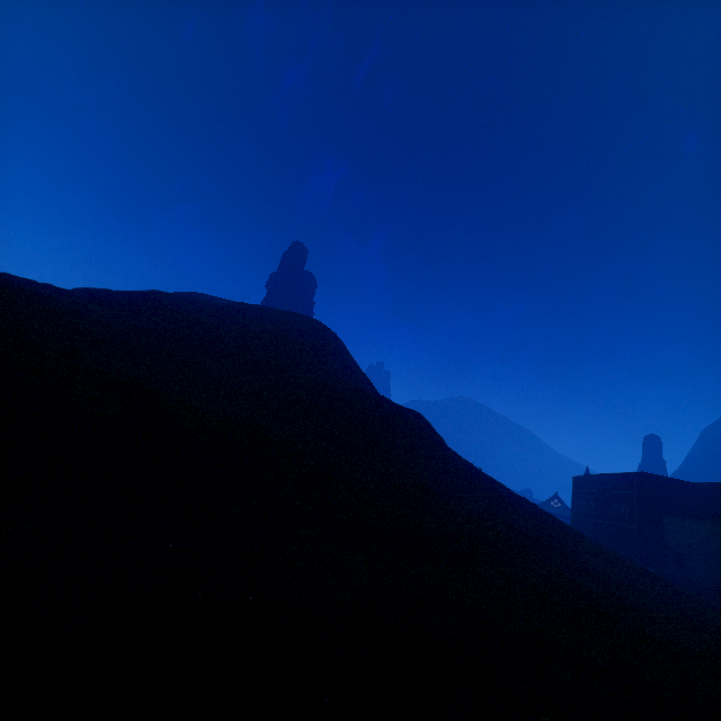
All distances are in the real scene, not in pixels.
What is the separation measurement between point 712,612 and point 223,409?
111 ft

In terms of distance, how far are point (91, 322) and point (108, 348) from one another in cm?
303

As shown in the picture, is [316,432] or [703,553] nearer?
[316,432]

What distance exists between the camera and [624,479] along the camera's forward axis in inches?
1815

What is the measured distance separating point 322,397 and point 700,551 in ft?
133

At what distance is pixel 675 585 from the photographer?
28.6 meters

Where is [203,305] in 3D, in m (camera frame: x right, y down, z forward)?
(-17.94, -6.24, 41.16)

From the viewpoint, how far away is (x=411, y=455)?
88.3 feet

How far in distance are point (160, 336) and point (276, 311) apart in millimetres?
25264

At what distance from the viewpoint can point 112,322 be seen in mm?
24859

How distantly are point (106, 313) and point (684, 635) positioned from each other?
3923 centimetres

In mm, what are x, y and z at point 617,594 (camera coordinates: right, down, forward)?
(15475, 14053, 21672)

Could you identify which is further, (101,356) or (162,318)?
(162,318)

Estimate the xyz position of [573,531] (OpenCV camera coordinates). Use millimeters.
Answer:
(20079, 16052, 33906)

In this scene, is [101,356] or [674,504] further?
[674,504]

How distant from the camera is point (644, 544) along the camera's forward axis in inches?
1645

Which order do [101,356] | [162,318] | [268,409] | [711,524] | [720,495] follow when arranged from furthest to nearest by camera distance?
[720,495], [711,524], [162,318], [268,409], [101,356]

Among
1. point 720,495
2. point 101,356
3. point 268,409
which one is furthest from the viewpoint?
point 720,495

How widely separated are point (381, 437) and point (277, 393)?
810cm

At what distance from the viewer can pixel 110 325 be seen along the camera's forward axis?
949 inches

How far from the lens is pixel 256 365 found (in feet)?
97.8

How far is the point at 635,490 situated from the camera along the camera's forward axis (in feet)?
143

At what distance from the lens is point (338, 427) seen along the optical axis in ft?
79.7
